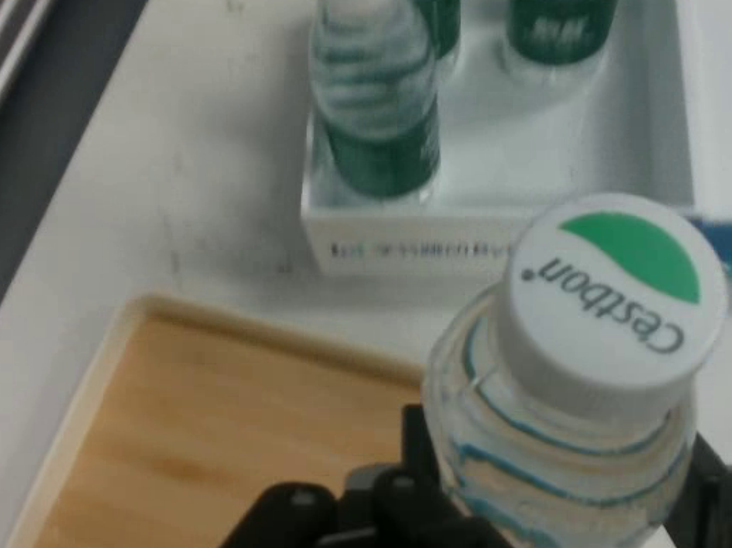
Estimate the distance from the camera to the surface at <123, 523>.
17.7 inches.
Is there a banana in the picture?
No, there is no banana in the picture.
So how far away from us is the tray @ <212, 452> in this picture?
18.0 inches.
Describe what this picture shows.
A black gripper is at a clear bottle with a white and green C'estbon cap, above a pale surface with a wooden-looking tray and a white box holding more bottles.
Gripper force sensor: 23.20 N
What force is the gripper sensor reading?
The gripper force sensor reads 23.20 N.
